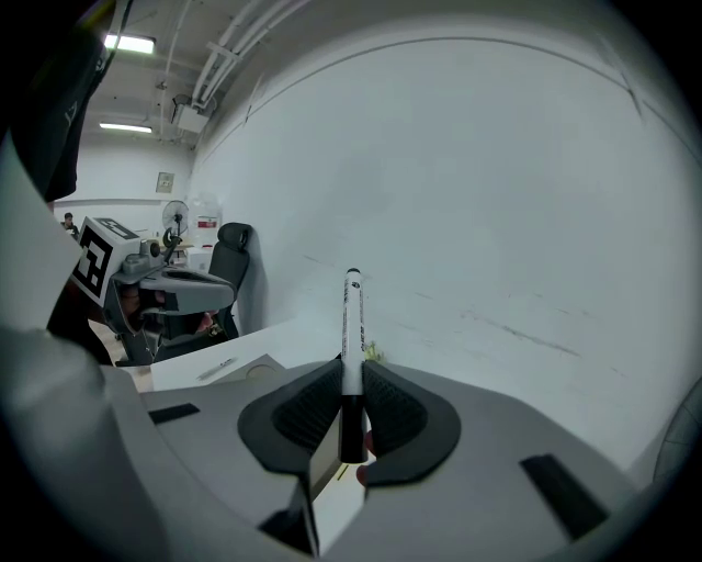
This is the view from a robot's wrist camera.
For this photo, is the spot at (x=343, y=359) or the thin pen @ (x=216, y=369) closer to the camera? -> The spot at (x=343, y=359), I think.
I need the actual distance from the thin pen @ (x=216, y=369) to the spot at (x=302, y=282), not the on-screen one. -> Close to 47.4 cm.
does the spot at (x=262, y=298) sit further than 55 cm away from the lens
Write 1 for yes and 0 for no. -> 1
Where along the depth axis is the spot at (x=370, y=253), counting from the camera? -> The depth is 53.8 cm.
What's the camera depth reading for the spot at (x=422, y=271)? -> Close to 45.3 cm.
The spot at (x=314, y=178) and the spot at (x=491, y=308): which is further from the camera? -> The spot at (x=314, y=178), it's more distant.
Find the depth of the spot at (x=302, y=282). -> That's 73.3 cm.
